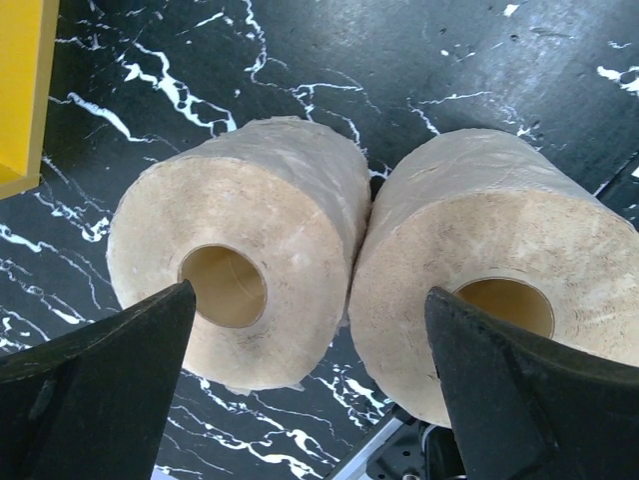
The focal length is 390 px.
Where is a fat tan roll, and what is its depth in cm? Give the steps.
Position in the image: (475, 217)
Edge pixels: (349, 311), (626, 222)
Size in the image = √((626 − 349)² + (311 − 222)²) = 291 px
Actual size ≈ 9.6 cm
Distance = focal length × actual size / size in the image = 390 × 9.6 / 291 = 12.9 cm
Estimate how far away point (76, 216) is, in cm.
30.1
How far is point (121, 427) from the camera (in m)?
0.094
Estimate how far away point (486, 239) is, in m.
0.130
